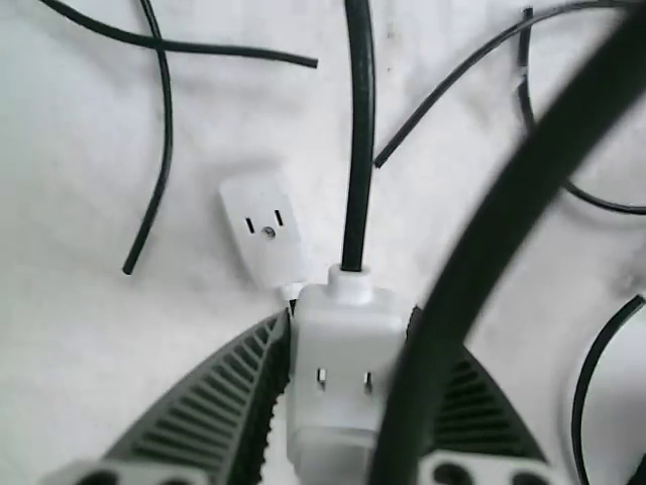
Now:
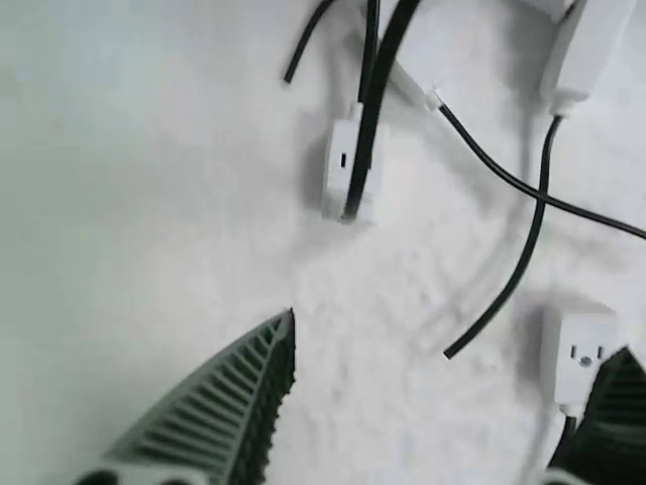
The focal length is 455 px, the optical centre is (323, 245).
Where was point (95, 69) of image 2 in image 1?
out of view
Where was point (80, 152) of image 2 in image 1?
out of view
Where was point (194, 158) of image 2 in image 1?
out of view
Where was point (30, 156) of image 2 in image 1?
out of view
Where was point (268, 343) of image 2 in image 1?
on the gripper
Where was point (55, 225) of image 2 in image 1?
out of view
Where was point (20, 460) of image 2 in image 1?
out of view
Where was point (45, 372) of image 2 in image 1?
out of view
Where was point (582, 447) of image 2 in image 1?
on the gripper
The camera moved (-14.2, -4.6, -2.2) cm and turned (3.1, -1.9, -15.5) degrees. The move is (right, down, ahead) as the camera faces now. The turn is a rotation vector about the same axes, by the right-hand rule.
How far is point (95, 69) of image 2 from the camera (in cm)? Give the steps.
Match in image 1: out of view, so can't triangulate
Depth ≈ 24.6 cm
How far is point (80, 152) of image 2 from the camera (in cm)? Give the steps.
Match in image 1: out of view, so can't triangulate
Depth ≈ 25.4 cm
